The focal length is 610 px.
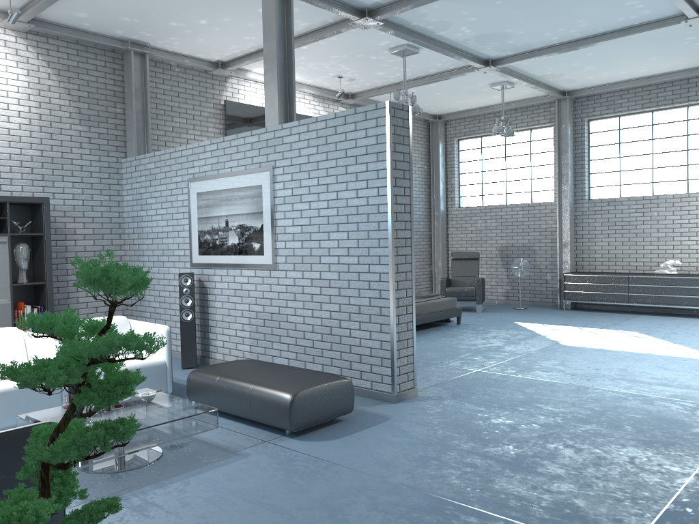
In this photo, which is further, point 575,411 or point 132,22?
point 132,22

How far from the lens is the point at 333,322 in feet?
18.0

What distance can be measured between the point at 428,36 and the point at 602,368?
462cm

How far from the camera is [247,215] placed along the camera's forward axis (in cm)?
623

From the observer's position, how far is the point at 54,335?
189 cm

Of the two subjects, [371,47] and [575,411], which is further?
[371,47]

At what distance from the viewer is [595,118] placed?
11.1 m

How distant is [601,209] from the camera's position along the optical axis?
10985mm

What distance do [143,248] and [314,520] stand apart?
5.53 meters

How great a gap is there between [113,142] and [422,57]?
4.47 metres

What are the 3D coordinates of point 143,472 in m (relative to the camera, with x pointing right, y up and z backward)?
(-1.24, -1.27, -3.64)

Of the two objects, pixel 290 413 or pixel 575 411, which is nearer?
pixel 290 413

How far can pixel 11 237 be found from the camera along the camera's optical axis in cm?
680

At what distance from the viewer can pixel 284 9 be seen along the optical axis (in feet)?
19.9

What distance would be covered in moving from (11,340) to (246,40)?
4.82m

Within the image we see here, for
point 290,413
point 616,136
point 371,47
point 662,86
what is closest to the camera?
point 290,413

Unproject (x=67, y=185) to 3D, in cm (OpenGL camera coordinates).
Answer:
(-347, 94, -747)

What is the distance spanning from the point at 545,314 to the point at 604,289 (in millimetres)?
1091

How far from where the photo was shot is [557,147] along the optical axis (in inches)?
440

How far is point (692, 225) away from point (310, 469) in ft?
29.1

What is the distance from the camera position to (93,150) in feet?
25.3

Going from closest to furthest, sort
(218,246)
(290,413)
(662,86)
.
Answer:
(290,413)
(218,246)
(662,86)

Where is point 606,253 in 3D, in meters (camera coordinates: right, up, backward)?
(4.65, 0.15, -10.96)
